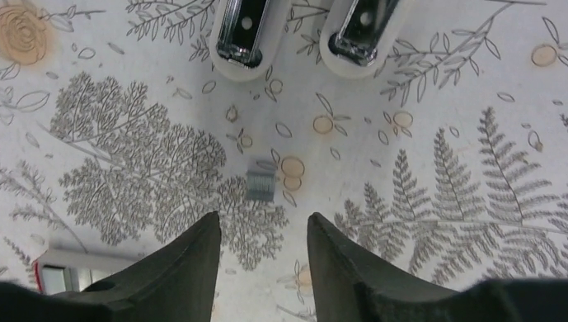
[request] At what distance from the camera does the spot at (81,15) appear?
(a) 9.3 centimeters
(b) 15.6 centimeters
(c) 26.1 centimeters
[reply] b
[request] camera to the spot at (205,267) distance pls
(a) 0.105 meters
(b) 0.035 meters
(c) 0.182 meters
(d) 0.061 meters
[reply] a
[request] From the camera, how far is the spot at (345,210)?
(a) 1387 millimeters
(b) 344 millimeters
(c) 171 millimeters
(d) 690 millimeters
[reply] c
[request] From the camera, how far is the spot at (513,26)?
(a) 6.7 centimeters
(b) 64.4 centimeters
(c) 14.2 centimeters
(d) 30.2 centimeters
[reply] c
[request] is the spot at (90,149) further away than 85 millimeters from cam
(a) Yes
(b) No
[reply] a
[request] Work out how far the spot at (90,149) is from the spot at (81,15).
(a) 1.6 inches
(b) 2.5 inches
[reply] b
